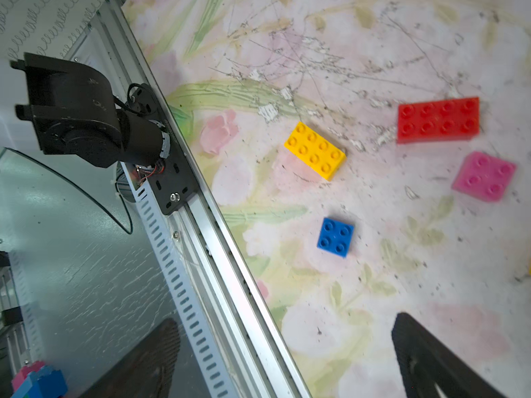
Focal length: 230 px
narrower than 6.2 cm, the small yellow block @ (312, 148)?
Yep.
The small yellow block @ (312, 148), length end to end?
6.3 cm.
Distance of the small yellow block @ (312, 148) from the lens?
24.8 cm.
